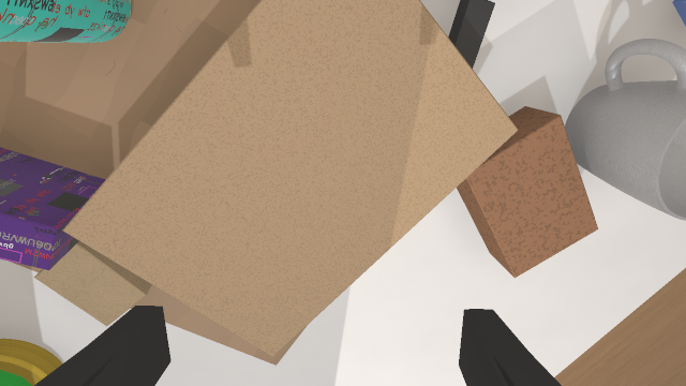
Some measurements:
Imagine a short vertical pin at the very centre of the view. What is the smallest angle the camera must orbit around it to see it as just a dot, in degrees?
about 23 degrees
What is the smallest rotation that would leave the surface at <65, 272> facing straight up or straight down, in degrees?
about 0 degrees
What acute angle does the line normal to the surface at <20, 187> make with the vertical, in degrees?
about 90 degrees
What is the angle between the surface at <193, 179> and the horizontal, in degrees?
about 0 degrees
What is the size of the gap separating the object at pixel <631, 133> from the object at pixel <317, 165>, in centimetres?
about 9cm
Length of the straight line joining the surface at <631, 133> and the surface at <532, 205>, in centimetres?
about 8cm
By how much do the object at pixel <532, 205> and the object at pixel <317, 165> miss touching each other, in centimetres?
about 2cm
